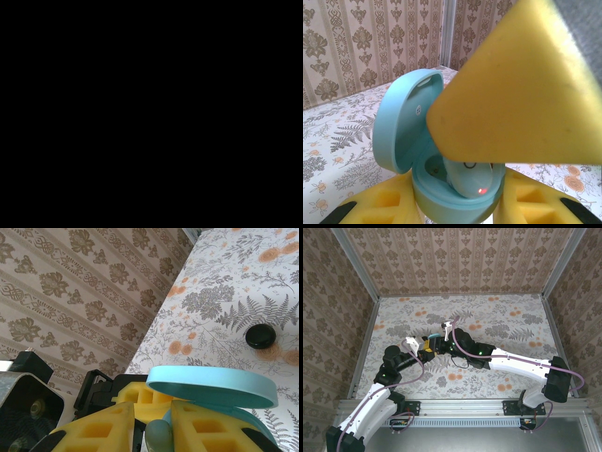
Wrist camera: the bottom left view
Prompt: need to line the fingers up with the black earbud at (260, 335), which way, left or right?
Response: Going by the photo, right.

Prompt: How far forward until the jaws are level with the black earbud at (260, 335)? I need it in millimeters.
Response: Approx. 227 mm.

